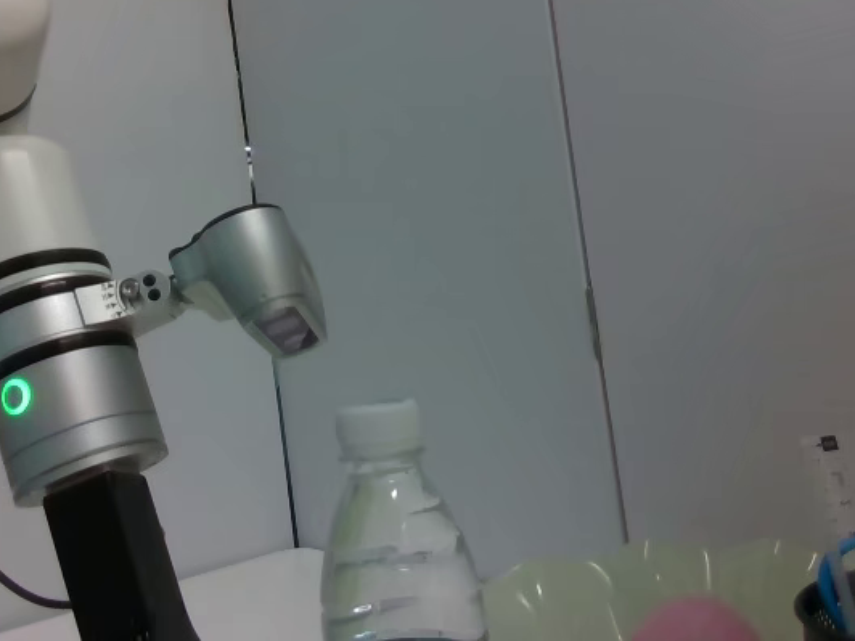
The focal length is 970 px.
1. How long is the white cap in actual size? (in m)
0.029
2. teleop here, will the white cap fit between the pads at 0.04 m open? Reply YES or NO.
YES
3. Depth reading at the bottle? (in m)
0.340
